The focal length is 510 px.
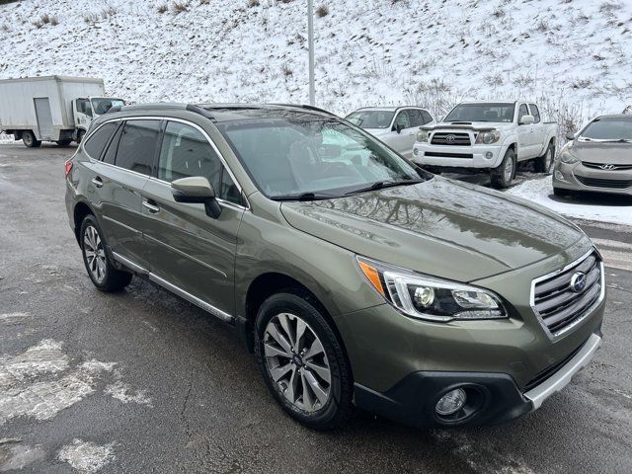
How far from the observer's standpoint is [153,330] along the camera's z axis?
13.8 ft

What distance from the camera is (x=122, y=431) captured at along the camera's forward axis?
9.62ft

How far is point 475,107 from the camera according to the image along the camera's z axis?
1216cm

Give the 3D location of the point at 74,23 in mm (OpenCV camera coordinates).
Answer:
(-17456, -15457, 36844)

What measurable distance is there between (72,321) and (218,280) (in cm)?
191

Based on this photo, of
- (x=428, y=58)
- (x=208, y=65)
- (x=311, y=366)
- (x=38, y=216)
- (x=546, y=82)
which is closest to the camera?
(x=311, y=366)

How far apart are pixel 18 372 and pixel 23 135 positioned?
2346 cm

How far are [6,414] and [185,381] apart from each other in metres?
1.07

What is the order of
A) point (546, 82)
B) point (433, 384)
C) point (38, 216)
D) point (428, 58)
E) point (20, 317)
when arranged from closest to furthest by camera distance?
point (433, 384) < point (20, 317) < point (38, 216) < point (546, 82) < point (428, 58)

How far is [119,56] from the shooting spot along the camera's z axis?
31781mm

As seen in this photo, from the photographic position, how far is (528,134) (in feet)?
39.2

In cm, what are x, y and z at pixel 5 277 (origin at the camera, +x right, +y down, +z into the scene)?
(-337, 44, 552)

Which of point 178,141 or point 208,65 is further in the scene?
point 208,65

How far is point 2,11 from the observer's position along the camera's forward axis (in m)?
41.9

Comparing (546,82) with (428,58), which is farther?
(428,58)

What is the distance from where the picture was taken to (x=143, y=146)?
4.20m

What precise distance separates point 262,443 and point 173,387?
88cm

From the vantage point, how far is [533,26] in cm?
1994

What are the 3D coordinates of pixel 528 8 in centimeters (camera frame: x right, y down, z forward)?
(863, -927, 2066)

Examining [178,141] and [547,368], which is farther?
[178,141]

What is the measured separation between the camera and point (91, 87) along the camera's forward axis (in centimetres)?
2273

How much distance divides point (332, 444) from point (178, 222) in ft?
5.92

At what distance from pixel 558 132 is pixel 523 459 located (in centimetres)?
1482
